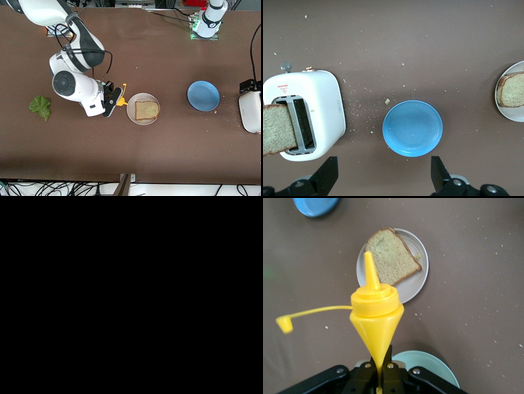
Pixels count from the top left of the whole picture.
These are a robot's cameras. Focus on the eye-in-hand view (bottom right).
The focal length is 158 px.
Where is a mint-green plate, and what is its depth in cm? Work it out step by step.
Position in the image: (434, 363)
Endpoints: (395, 355), (453, 373)
Span in pixels = √((453 − 395)² + (373 − 355)²) = 61 px
Actual span ≈ 13.8 cm
Depth = focal length × actual span / span in pixels = 158 × 13.8 / 61 = 35.7 cm
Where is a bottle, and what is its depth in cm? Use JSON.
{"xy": [377, 316], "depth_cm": 11.2}
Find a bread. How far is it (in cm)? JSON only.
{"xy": [391, 257], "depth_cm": 40.1}
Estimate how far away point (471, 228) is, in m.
0.364
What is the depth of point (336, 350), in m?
0.492
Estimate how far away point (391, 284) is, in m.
0.409
